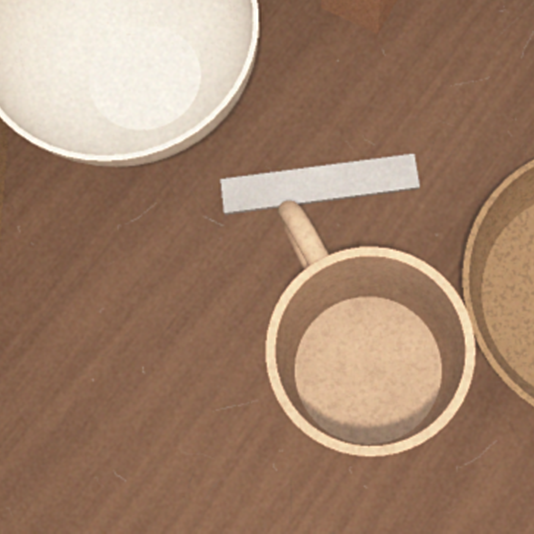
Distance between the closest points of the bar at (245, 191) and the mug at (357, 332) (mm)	31 mm
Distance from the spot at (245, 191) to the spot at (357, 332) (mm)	96 mm
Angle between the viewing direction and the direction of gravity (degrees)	14 degrees
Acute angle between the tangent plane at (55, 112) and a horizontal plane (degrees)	49 degrees
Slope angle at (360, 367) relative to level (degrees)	0 degrees
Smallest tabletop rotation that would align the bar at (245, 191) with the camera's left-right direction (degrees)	6 degrees
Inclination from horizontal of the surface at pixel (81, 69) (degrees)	40 degrees
